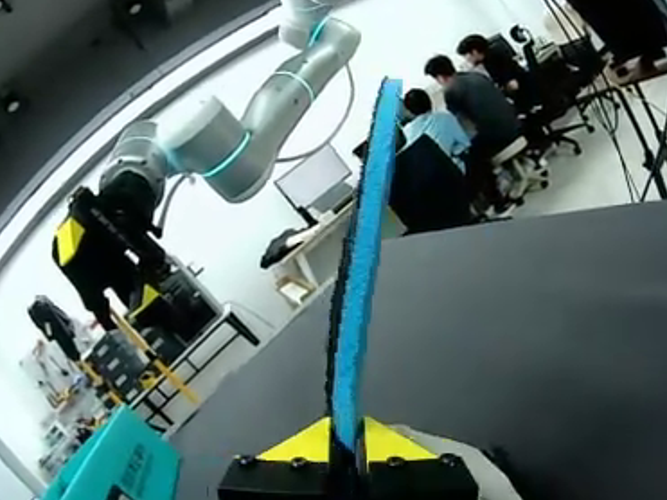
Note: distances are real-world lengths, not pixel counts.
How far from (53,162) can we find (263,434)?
3.073m

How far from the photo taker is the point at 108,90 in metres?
2.613

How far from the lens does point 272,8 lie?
2974mm

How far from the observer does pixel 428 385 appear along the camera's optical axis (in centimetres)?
33.9

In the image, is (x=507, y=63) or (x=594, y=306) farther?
(x=507, y=63)

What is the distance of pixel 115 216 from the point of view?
1.257ft

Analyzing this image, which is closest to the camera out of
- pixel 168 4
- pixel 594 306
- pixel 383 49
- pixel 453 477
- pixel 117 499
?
pixel 453 477

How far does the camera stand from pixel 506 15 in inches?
157.96

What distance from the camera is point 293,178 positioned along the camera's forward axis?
3228 millimetres

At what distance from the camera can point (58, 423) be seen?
251.3cm

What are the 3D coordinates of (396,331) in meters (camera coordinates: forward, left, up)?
(0.487, -0.083, -0.107)

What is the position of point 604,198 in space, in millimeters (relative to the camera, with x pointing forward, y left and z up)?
(1745, -1530, 319)

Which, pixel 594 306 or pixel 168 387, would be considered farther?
pixel 168 387

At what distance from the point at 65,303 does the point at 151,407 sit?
121.4 centimetres

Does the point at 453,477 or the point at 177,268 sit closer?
the point at 453,477

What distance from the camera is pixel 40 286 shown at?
8.773 ft

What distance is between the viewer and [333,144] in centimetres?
346.2

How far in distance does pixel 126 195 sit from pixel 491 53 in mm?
3135

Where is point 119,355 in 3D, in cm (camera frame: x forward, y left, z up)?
(244.8, 161.4, -75.8)

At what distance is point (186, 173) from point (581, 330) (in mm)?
545

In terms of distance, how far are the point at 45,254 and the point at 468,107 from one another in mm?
3736

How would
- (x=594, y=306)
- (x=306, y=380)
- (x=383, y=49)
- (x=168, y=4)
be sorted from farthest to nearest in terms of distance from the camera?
1. (x=383, y=49)
2. (x=168, y=4)
3. (x=306, y=380)
4. (x=594, y=306)

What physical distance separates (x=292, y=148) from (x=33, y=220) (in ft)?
8.128
